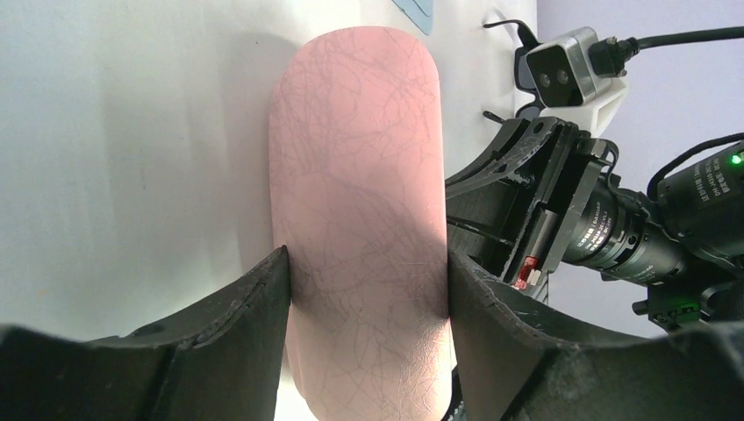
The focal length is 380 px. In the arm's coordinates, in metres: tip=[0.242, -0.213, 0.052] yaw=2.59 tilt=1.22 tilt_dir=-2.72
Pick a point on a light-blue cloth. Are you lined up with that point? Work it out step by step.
Light-blue cloth: pixel (425, 17)
Going straight down, the gripper lands at: (369, 257)
Gap right in the image ~ 0.154 m
Gap up in the image ~ 0.178 m
Image right, in the arm's axes = (cos(yaw), sin(yaw)) = (cos(2.59), sin(2.59)) = (-0.852, 0.524)
Image up, in the arm's axes = (-sin(yaw), cos(yaw)) = (-0.524, -0.852)
Move = gap right * image right + gap up * image up = 0.154 * (-0.852, 0.524) + 0.178 * (-0.524, -0.852) = (-0.224, -0.071) m
Target = tip + move = (0.242, -0.213) + (-0.224, -0.071) = (0.018, -0.284) m
Distance to move = sqrt((-0.224)**2 + (-0.071)**2) = 0.235 m
Lined up (within 0.02 m)? 0.235 >= 0.02, so no
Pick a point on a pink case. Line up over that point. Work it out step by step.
Pink case: pixel (354, 126)
Going straight down, the gripper lands at: (369, 257)
Gap right in the image ~ -0.020 m
Gap up in the image ~ 0.046 m
Image right, in the arm's axes = (cos(yaw), sin(yaw)) = (cos(2.59), sin(2.59)) = (-0.852, 0.524)
Image up, in the arm's axes = (-sin(yaw), cos(yaw)) = (-0.524, -0.852)
Move = gap right * image right + gap up * image up = -0.020 * (-0.852, 0.524) + 0.046 * (-0.524, -0.852) = (-0.007, -0.050) m
Target = tip + move = (0.242, -0.213) + (-0.007, -0.050) = (0.235, -0.263) m
Distance to move = sqrt((-0.007)**2 + (-0.050)**2) = 0.050 m
Lined up already (within 0.02 m)? 0.050 >= 0.02, so no
